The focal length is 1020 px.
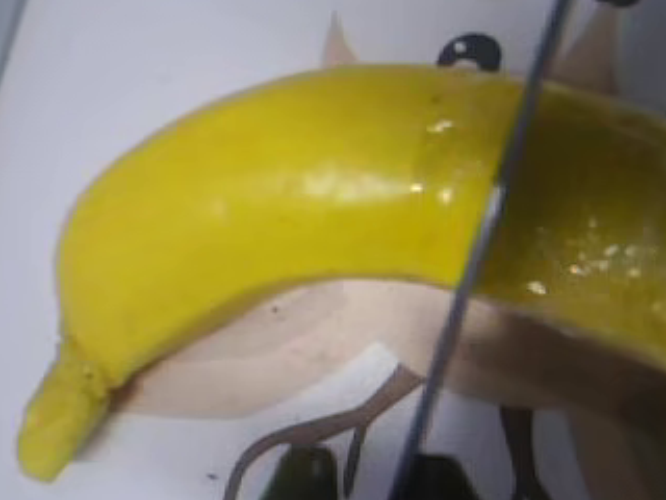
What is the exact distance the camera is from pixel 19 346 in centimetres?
19.2

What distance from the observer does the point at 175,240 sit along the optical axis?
15.7cm

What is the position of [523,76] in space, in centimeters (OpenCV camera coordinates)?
(3.3, -3.0, 17.5)

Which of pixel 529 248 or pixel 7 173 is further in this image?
pixel 7 173

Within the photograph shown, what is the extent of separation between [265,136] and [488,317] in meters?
0.052

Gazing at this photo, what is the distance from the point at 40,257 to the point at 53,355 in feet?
0.060

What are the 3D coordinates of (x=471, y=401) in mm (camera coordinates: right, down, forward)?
(24, 26, 176)

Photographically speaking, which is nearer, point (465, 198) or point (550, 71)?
point (465, 198)

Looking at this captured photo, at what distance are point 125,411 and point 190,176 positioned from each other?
0.055 meters

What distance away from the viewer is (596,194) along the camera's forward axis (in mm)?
139

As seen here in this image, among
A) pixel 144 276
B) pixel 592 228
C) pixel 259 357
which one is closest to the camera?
pixel 592 228

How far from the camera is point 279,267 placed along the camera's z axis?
0.506 ft

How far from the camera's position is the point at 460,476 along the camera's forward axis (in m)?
0.113

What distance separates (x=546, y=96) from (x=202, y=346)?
7.7cm

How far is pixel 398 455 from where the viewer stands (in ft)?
0.586

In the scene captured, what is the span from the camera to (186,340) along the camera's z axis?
174 millimetres

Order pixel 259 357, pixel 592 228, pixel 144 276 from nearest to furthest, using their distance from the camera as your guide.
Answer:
pixel 592 228
pixel 144 276
pixel 259 357

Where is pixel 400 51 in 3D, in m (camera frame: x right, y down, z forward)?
(0.012, -0.035, 0.179)

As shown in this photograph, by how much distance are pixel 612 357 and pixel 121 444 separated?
3.51 inches

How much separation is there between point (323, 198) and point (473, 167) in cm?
2.2

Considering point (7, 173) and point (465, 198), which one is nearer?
point (465, 198)

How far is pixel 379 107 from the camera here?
147 mm

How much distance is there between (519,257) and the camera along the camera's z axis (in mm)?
143
